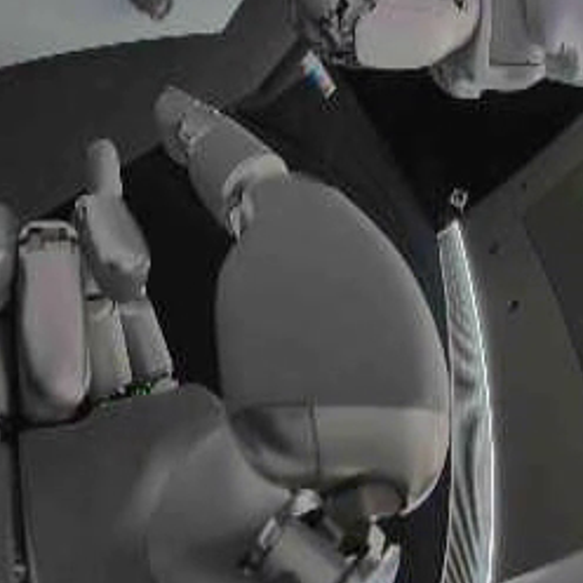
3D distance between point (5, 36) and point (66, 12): 3.4 cm.
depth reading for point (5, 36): 7.8 cm.
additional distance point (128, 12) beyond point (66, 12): 3.8 cm.
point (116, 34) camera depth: 14.3 cm.
